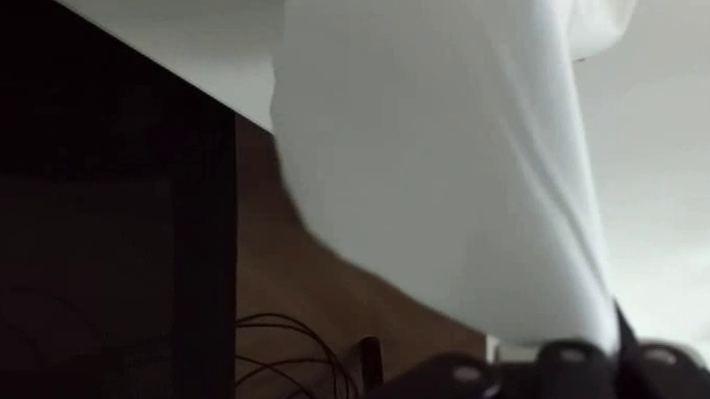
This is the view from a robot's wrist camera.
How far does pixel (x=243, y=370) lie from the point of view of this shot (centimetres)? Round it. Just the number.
181
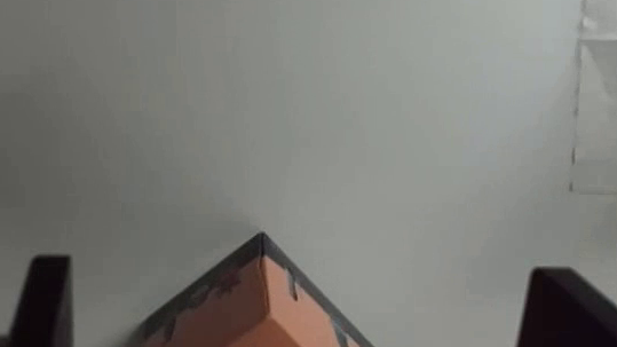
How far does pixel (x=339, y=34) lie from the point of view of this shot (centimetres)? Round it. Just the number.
57
